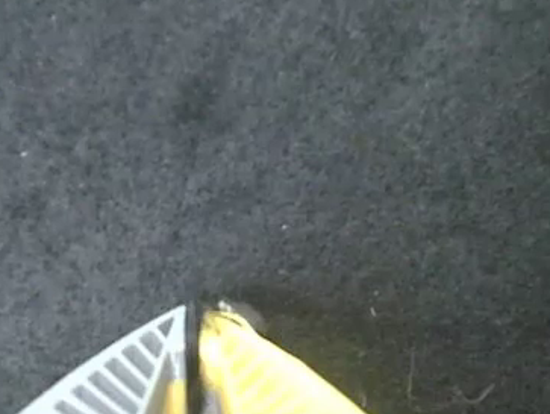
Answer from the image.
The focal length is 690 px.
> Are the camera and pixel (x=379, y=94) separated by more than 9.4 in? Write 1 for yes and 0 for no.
0
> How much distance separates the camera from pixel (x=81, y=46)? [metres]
Roughly 0.118 m.
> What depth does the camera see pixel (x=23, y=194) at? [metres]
The camera is 0.121 m from pixel (x=23, y=194).
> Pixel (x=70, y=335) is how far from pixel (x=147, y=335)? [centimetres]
Estimated: 1.9 cm.
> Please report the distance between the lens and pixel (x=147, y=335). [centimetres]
Close to 11.4 cm.
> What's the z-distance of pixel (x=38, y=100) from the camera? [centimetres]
Around 11.9 cm.
